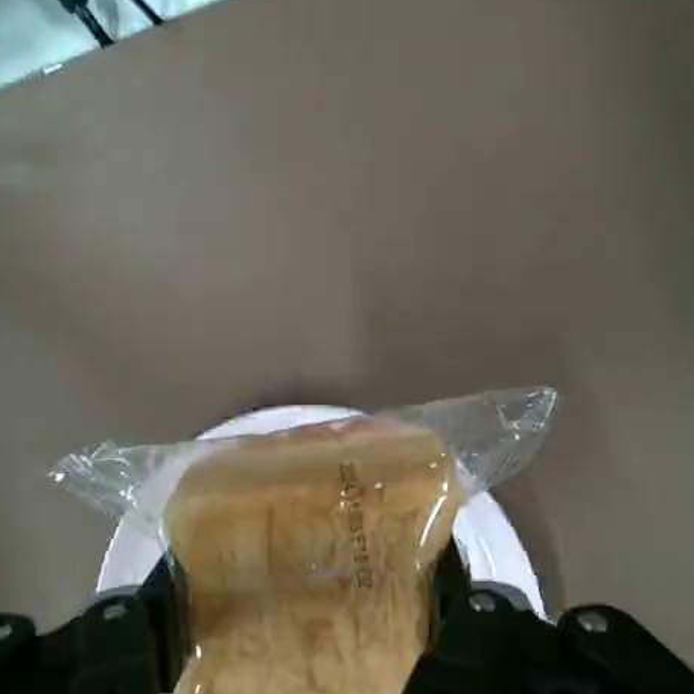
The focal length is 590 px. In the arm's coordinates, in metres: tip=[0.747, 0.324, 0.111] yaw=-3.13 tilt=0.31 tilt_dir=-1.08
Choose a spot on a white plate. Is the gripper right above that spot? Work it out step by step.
White plate: at (496, 556)
Where the gripper would land: (319, 540)
Gap right in the picture ≈ 0.052 m
Gap up in the picture ≈ -0.020 m
Picture right, in the arm's axes = (cos(yaw), sin(yaw)) = (cos(-3.13), sin(-3.13)) = (-1.000, -0.012)
Picture up, in the arm's axes = (-sin(yaw), cos(yaw)) = (0.012, -1.000)
Move = gap right × picture right + gap up × picture up = 0.052 × (-1.000, -0.012) + (-0.020) × (0.012, -1.000) = (-0.052, 0.019) m
Target = tip + move = (0.747, 0.324) + (-0.052, 0.019) = (0.695, 0.343) m
Length of the move = √((-0.052)² + 0.019²) = 0.055 m
Lined up (within 0.02 m)? 0.055 ≥ 0.02, so no
